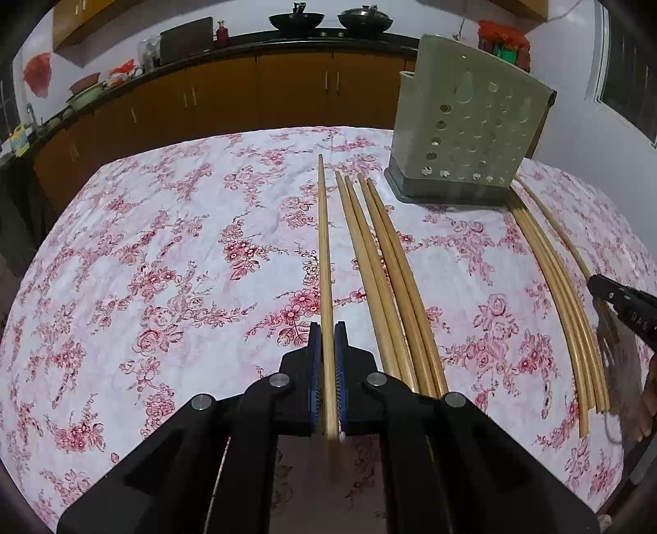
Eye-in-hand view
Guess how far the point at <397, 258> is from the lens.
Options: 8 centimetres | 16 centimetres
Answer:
16 centimetres
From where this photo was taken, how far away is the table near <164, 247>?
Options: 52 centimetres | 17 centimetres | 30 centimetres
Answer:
17 centimetres
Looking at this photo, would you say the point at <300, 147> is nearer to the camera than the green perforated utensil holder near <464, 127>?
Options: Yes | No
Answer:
No
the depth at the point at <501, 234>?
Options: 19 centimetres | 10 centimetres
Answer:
19 centimetres
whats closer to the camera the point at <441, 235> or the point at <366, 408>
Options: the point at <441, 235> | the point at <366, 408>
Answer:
the point at <366, 408>
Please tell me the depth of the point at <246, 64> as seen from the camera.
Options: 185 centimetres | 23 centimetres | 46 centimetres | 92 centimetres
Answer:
92 centimetres
